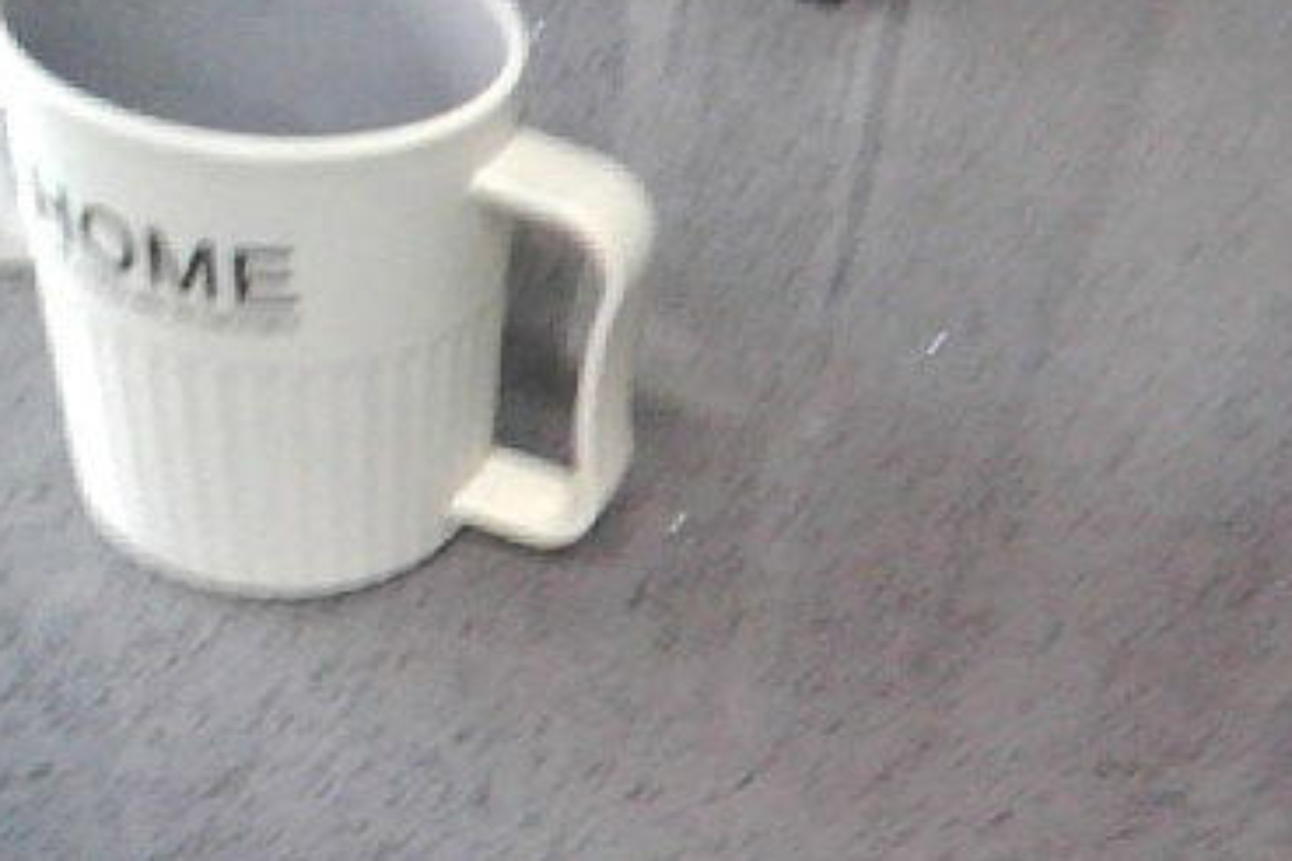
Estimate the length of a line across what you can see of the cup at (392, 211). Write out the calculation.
Physical size ≈ 9.5 cm
Edges: (40, 282), (617, 167)
Size in pixels = √((617 − 40)² + (282 − 167)²) = 588 px
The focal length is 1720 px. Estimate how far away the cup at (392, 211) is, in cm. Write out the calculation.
Depth = focal length × physical size / size in pixels = 1720 × 9.5 / 588 = 27.8 cm
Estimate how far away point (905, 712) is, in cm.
33.3
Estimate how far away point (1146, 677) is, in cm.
35.4
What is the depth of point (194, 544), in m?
0.31
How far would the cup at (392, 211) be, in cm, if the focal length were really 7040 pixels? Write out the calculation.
Depth = focal length × physical size / size in pixels = 7040 × 9.5 / 588 = 113.7 cm
